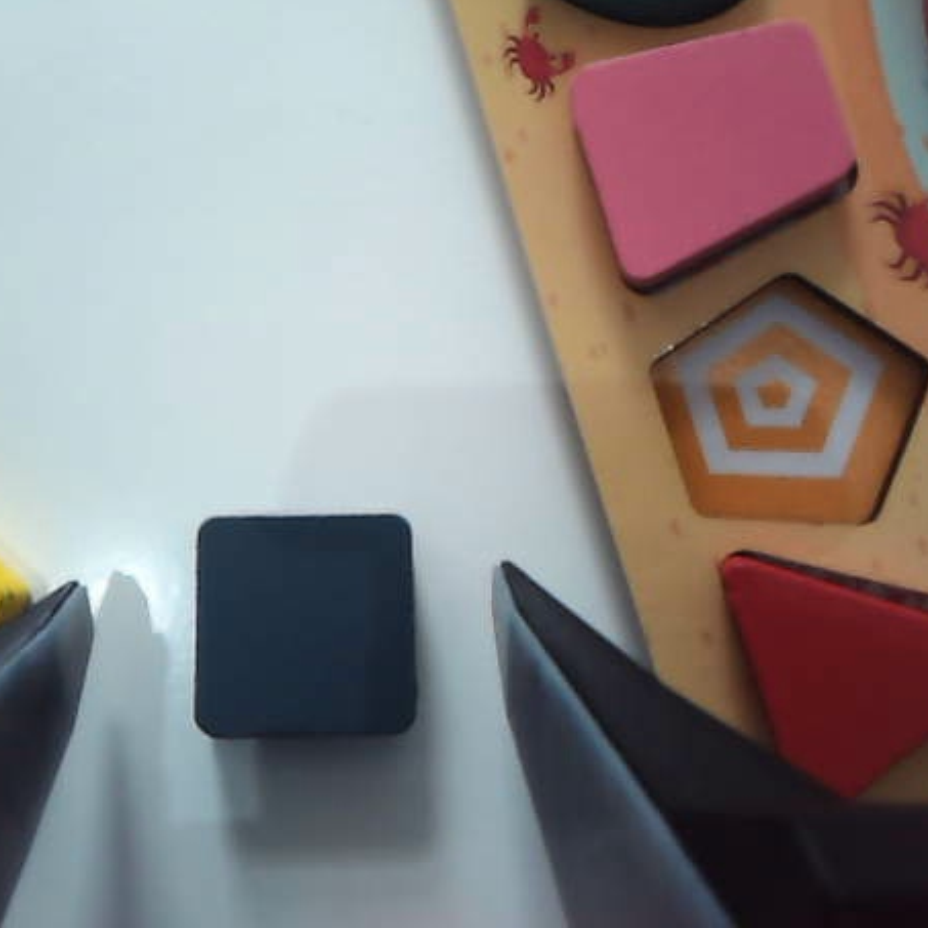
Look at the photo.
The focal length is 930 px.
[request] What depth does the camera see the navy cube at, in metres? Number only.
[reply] 0.134
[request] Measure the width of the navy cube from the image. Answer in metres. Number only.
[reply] 0.032
